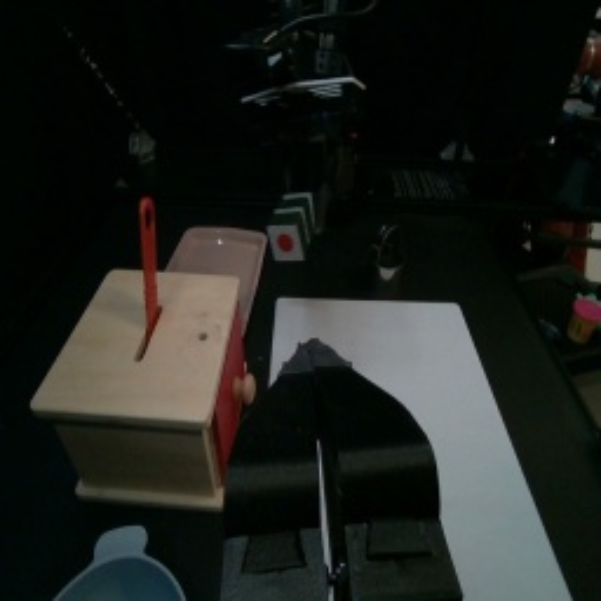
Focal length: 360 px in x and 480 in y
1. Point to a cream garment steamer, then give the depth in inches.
no cream garment steamer in this image
